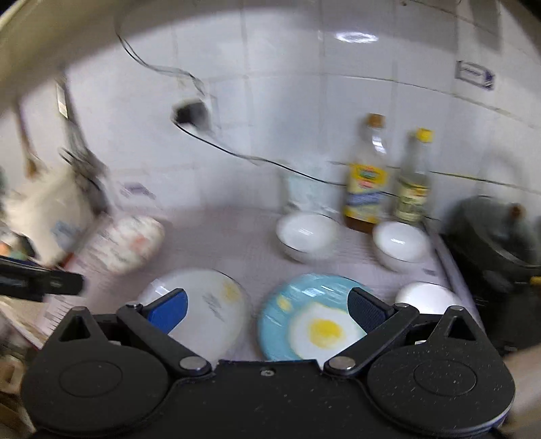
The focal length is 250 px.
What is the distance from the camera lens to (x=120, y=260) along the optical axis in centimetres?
52.1

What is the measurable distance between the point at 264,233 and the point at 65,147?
0.642 metres

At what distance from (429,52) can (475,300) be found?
546mm

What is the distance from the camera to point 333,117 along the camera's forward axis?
19.39 inches

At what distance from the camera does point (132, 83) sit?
1.535 feet

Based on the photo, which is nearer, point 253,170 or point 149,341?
point 149,341

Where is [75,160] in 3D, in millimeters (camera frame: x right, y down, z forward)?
(-534, -204, 544)

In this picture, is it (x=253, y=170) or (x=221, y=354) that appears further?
(x=253, y=170)

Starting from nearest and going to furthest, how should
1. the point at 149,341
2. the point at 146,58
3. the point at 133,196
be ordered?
1. the point at 149,341
2. the point at 146,58
3. the point at 133,196

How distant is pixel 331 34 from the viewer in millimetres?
377

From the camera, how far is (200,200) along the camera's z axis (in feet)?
2.191

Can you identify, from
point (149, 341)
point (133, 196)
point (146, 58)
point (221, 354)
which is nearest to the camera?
point (149, 341)

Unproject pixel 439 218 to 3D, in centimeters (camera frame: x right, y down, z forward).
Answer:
(48.1, -4.1, 59.2)

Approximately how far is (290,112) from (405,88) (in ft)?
0.866

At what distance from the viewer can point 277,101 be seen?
1.599ft

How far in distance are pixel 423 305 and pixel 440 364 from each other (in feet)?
1.298

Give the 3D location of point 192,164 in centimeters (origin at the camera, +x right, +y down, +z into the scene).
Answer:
(-18.4, -17.3, 60.3)

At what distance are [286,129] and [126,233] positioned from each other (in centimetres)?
47.0

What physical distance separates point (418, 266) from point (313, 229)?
24.2 centimetres

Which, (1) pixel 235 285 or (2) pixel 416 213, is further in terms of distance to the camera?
(2) pixel 416 213

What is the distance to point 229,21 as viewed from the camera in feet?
1.240

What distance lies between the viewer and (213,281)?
1.465ft

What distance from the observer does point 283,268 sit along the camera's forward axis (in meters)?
0.490
